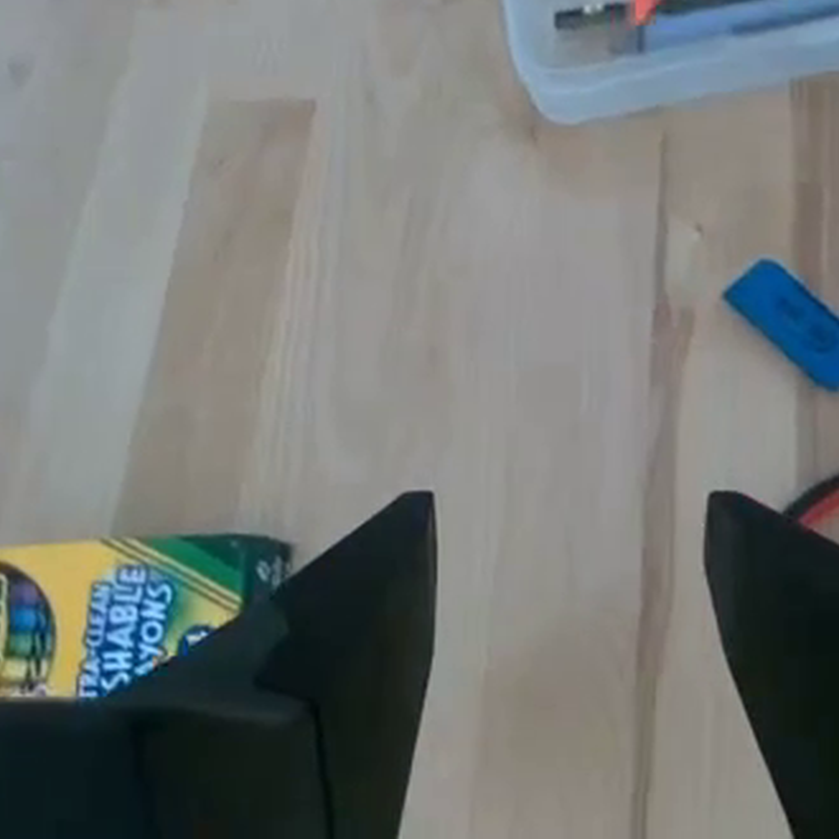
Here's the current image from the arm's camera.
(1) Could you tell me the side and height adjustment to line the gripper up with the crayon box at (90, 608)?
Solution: Left by 13.9 cm, down by 9.7 cm.
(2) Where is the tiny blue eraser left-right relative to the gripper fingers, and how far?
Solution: Right by 9.2 cm.
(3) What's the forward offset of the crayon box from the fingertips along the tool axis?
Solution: 12.1 cm.
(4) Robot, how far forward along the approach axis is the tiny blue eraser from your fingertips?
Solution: 15.9 cm.
